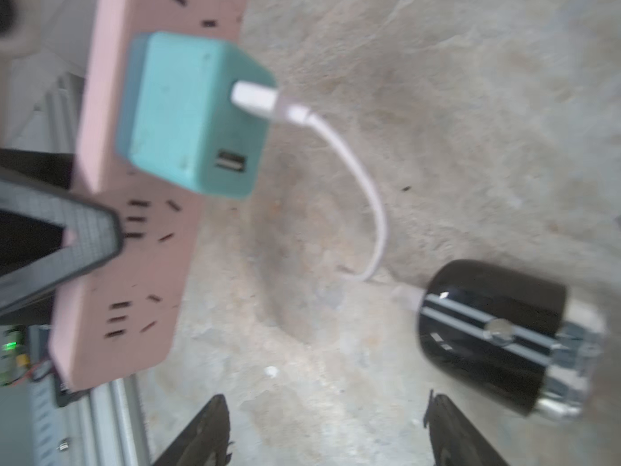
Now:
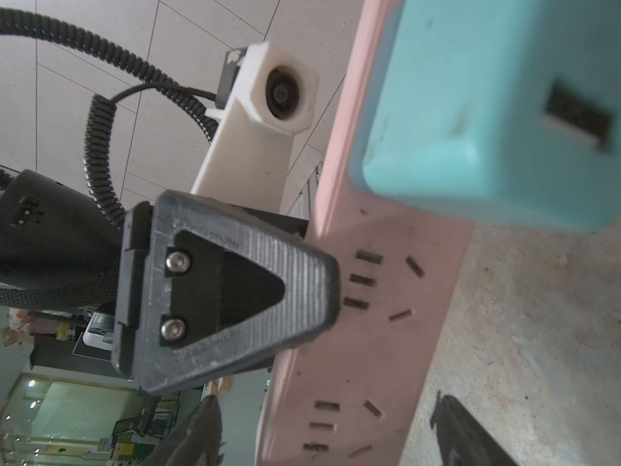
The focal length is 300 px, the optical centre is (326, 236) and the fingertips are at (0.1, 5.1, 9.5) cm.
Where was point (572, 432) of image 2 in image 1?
[275, 310]
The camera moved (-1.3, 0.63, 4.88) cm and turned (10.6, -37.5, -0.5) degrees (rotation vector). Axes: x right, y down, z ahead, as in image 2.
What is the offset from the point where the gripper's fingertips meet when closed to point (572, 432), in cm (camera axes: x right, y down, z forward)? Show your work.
Match in image 1: (275, 310)
Lens distortion: small
Corrected for the turn = (275, 310) rotated by (-10.6, 37.5, 0.5) degrees = (488, 388)
Disparity in x = 488 - 572 = -84 px
Pixels from centre = 488 - 326 = 162 px
Depth = (focal length * move right - pixels from centre * move ahead) / disparity = (300 * (-1.3) - 162 * 4.88) / (-84) = (-390 - 790.56) / (-84) = -1180.56 / (-84) = 14.1 cm
Right of the camera ≈ 11.6 cm
Down from the camera ≈ 8.6 cm
Offset = (right, down, depth) - fingertips = (11.6, 8.6, 14.1) - (0.1, 5.1, 9.5) = (11.5, 3.5, 4.6) cm
Would closing now pinch that exact spot? no
